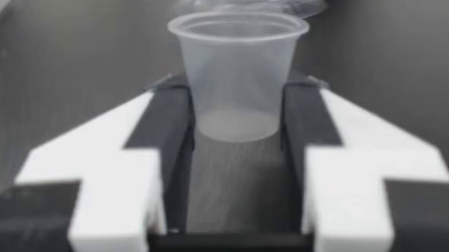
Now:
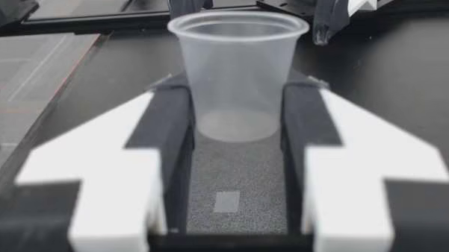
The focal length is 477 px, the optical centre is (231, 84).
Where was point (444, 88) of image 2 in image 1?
[448, 6]
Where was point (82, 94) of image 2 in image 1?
out of view
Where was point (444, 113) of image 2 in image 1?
[447, 32]
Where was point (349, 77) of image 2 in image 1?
out of view
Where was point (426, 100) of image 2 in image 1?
[427, 18]
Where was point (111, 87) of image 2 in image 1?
out of view
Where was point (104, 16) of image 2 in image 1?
out of view
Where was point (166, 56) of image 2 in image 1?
out of view
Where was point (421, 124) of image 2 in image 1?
[422, 43]
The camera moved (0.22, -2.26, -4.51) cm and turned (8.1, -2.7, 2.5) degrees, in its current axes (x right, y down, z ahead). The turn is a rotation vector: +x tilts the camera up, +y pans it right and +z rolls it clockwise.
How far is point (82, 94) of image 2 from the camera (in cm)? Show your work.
Match in image 1: out of view, so can't triangulate
Estimated depth ≈ 54.1 cm
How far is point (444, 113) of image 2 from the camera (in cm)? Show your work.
Match in image 1: (447, 32)
Lens distortion: small
Corrected for the turn = (447, 32) rotated by (-8.1, 2.7, -2.5) degrees = (472, 89)
Disparity in x = 472 − 444 = 28 px
Pixels from centre = 472 − 231 = 241 px
Depth = (focal length × move right − pixels from centre × move ahead) ÷ disparity = (477 × 0.22 − 241 × (-4.51)) ÷ 28 = (104.94 − (-1086.91)) ÷ 28 = 1191.85 ÷ 28 = 42.6 cm
